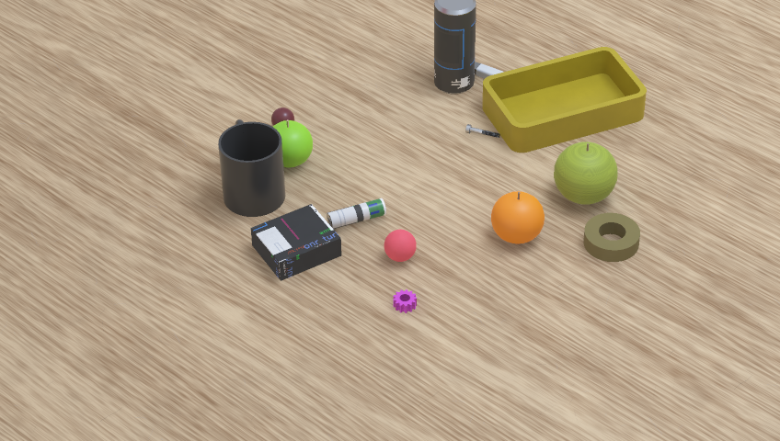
Input: How far do you reckon the ball seen at x=400, y=245 is from the battery seen at x=356, y=213? Don't use digits.
Output: Nine centimetres.
Input: Between the spot at x=153, y=435 and the can seen at x=454, y=45, what's the distance? Don't use digits.
Output: Sixty-eight centimetres.
Input: Has the ball seen at x=400, y=245 got more than 500 centimetres of space between it and the camera? Yes or no?
Output: No.
Input: What depth does the camera see the can seen at x=454, y=45 at? Don't use digits.
Output: Two hundred thirty-eight centimetres.
Input: How far does the camera sit from the battery seen at x=356, y=213? Don't use digits.
Output: Two hundred twenty-four centimetres.
